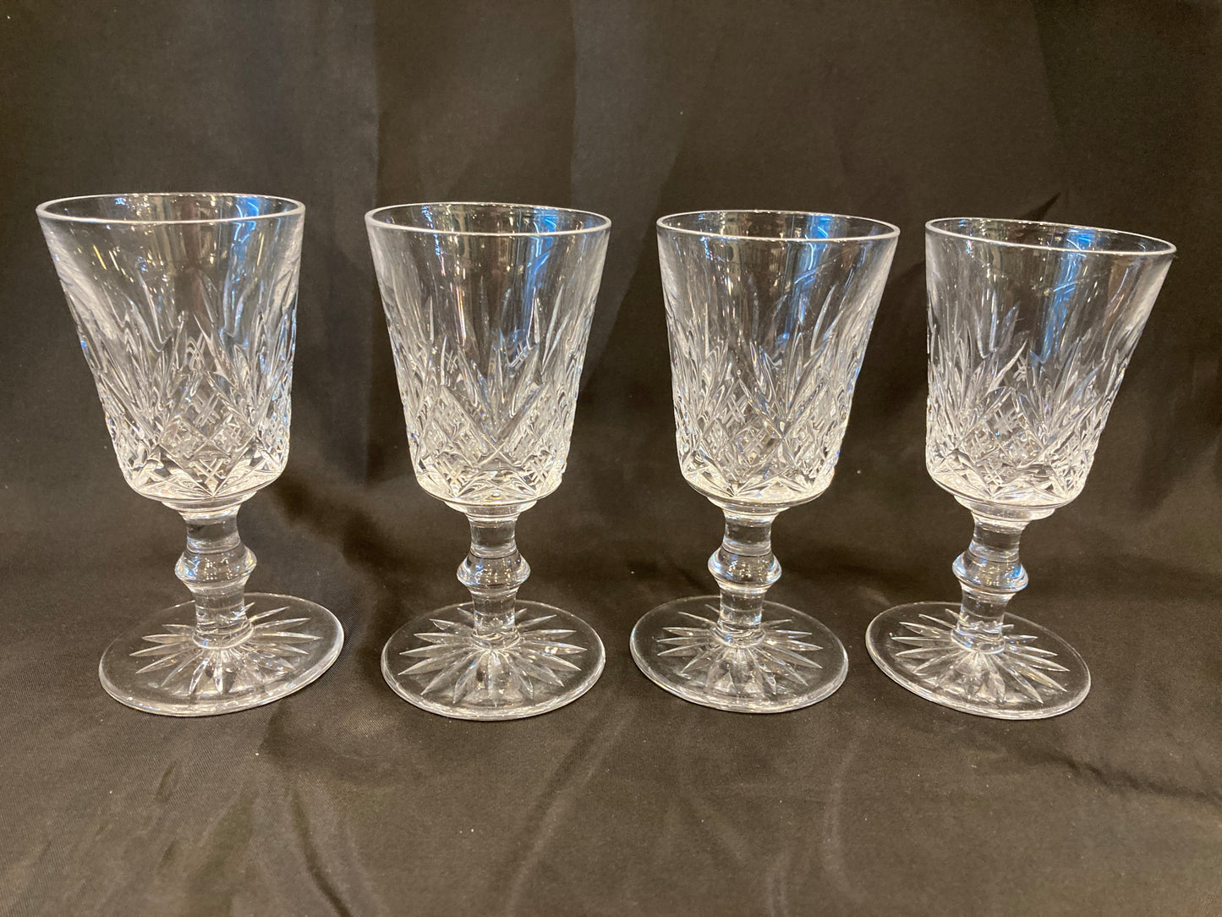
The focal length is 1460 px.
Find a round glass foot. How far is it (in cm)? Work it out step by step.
Location: (220, 670)
Endpoints: (103, 680), (342, 639)
Apparent span = √((342 − 103)² + (680 − 639)²) = 242 px
Physical span ≈ 6.9 cm
Distance = focal length × physical span / apparent span = 1460 × 6.9 / 242 = 41.6 cm
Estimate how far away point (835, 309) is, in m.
0.38
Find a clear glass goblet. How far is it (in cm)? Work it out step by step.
Location: (195, 425)
Endpoints: (167, 194), (228, 711)
Apparent span = √((228 − 167)² + (711 − 194)²) = 521 px
Physical span ≈ 13.8 cm
Distance = focal length × physical span / apparent span = 1460 × 13.8 / 521 = 38.7 cm
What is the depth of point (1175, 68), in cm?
46.9
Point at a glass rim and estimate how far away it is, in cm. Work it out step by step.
Location: (167, 194)
Endpoints: (35, 211), (304, 205)
Apparent span = √((304 − 35)² + (211 − 205)²) = 269 px
Physical span ≈ 7.0 cm
Distance = focal length × physical span / apparent span = 1460 × 7.0 / 269 = 38.0 cm
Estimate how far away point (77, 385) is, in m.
0.50
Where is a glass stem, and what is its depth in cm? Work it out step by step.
Location: (216, 576)
Endpoints: (210, 510), (222, 647)
Apparent span = √((222 − 210)² + (647 − 510)²) = 138 px
Physical span ≈ 3.9 cm
Distance = focal length × physical span / apparent span = 1460 × 3.9 / 138 = 41.3 cm
